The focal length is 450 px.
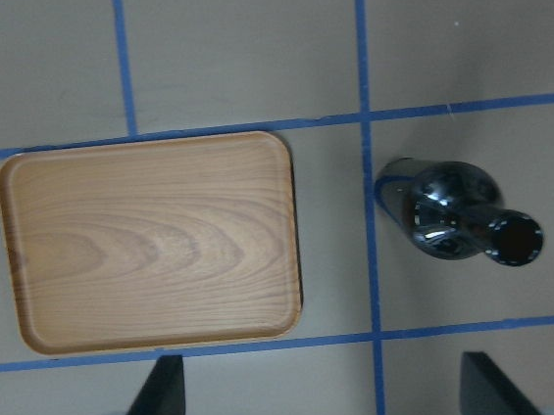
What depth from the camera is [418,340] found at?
1.654ft

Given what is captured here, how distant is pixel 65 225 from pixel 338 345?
0.326m

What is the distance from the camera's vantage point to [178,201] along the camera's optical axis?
1.597 feet

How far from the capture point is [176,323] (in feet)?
1.665

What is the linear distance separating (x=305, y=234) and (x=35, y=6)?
36.4 centimetres

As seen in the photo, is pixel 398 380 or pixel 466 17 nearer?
pixel 466 17

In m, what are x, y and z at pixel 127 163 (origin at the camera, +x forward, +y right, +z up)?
(0.483, -0.157, 0.046)

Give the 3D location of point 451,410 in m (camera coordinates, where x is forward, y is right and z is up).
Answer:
(0.516, 0.198, -0.231)

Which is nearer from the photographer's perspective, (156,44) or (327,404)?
(156,44)

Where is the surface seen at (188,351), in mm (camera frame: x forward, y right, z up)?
(514, -99, -162)

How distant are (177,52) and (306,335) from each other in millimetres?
333

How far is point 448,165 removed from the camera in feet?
1.069

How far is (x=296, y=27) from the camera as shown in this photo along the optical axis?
0.459m

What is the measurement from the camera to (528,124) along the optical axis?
18.34 inches

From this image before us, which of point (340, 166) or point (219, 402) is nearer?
point (340, 166)

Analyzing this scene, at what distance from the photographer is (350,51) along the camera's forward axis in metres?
0.461

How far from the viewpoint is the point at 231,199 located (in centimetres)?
48.4

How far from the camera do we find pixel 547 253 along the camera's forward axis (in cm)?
48.5

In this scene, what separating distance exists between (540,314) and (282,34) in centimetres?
41.0

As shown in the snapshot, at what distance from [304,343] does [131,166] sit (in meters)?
0.269

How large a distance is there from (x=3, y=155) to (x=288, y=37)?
0.326 m
